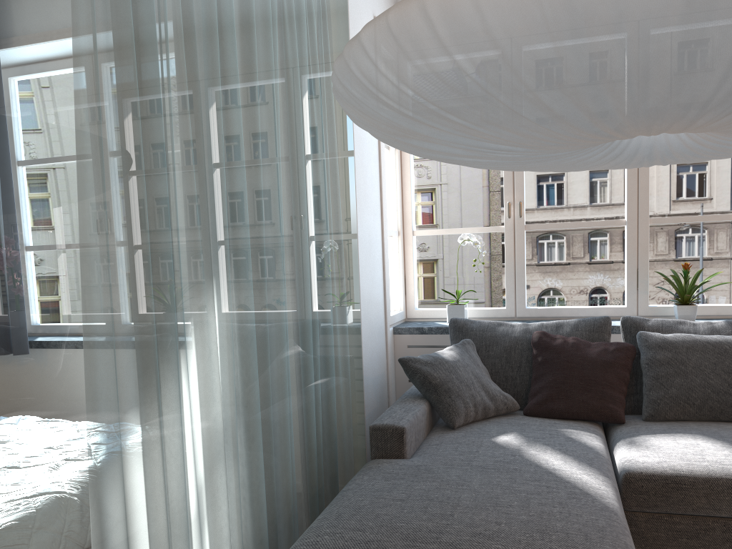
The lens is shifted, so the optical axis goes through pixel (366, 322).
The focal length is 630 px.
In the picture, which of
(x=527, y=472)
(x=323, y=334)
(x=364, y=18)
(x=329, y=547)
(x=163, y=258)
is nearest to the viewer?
(x=163, y=258)

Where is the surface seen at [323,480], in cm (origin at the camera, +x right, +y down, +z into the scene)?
(-18, 66, 264)

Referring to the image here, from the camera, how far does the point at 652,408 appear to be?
2860 mm

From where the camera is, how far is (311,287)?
99.7 inches

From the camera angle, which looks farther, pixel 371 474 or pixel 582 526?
pixel 371 474

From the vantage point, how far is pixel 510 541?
5.70 feet

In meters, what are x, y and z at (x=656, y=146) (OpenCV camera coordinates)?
(0.72, -0.43, 1.56)

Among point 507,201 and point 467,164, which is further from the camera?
point 507,201

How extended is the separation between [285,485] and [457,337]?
143 centimetres

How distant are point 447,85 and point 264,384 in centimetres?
129

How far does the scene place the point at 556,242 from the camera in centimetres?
5733

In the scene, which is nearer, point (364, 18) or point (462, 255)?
point (364, 18)

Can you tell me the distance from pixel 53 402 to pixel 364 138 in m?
2.37

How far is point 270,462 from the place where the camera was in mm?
2162

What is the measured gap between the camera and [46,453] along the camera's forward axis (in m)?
1.22

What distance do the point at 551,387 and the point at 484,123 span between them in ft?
6.66

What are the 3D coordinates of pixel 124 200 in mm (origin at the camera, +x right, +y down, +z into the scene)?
(-552, -277, 1443)

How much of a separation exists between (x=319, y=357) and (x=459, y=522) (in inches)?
38.7

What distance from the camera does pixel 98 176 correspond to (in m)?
1.36

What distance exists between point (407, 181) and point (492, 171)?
57.4 m

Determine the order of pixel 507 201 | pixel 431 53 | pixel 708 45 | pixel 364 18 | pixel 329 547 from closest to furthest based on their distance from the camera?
pixel 708 45
pixel 431 53
pixel 329 547
pixel 364 18
pixel 507 201

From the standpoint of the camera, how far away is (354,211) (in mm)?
3082

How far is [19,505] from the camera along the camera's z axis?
1158mm
